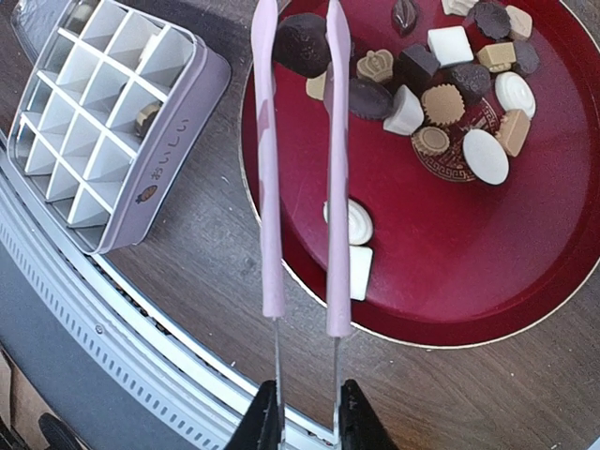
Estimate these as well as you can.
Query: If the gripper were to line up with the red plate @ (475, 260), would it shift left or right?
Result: Right.
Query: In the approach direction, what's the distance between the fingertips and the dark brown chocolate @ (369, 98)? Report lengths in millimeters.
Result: The dark brown chocolate @ (369, 98) is 146 mm ahead.
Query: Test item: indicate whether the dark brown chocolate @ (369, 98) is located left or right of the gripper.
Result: My answer: right.
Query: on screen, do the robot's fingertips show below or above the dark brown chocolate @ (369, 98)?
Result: In the 2D image, the robot's fingertips are below the dark brown chocolate @ (369, 98).
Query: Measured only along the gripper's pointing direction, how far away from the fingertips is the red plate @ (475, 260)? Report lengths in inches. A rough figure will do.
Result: Around 5 in to go.
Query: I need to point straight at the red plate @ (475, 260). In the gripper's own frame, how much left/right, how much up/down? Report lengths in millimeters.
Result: In the gripper's own frame, pointing the fingers straight at the red plate @ (475, 260) calls for a shift of 124 mm to the right and 23 mm down.
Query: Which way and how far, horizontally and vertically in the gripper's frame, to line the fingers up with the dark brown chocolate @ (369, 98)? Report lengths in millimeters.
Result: The alignment correction needed for the dark brown chocolate @ (369, 98) in the gripper's frame is 40 mm to the right and 83 mm up.
